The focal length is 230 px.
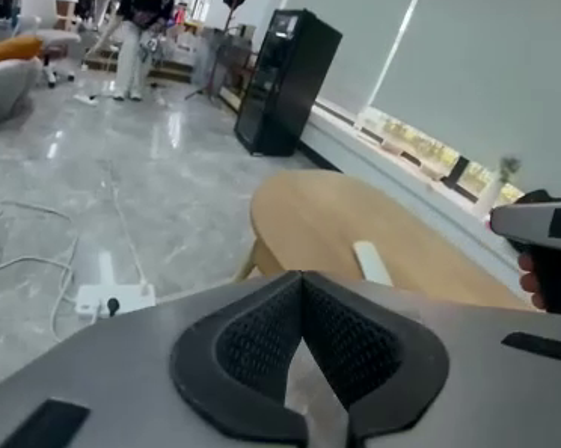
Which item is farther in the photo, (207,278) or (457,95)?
(457,95)

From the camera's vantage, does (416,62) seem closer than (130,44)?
Yes

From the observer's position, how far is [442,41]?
97.9cm

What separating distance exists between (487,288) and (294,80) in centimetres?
145.7

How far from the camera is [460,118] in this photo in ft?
3.56

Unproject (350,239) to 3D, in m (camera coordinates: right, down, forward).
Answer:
(0.135, 0.032, 0.441)

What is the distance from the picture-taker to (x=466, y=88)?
0.99m

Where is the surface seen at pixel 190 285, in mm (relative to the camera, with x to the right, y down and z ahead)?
(-290, 209, 748)

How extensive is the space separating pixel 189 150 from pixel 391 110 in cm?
146.5

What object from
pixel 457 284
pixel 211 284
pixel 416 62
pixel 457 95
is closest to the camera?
pixel 457 284

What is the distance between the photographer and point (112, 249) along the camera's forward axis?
713 mm

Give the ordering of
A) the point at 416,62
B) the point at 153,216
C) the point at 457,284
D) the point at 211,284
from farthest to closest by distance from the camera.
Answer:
the point at 416,62
the point at 153,216
the point at 211,284
the point at 457,284

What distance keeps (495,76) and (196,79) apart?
120.59 inches

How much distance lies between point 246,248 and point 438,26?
1838 mm

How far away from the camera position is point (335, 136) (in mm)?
1634

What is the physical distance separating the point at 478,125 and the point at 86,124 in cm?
246.7

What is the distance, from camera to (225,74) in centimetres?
228.0

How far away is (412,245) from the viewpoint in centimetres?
49.3

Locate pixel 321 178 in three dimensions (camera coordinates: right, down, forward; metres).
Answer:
(0.115, -0.123, 0.618)

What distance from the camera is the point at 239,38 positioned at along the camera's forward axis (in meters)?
2.06

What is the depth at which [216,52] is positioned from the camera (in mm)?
1874

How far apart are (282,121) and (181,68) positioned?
224.2 centimetres

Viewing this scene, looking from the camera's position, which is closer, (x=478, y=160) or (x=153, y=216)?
(x=153, y=216)
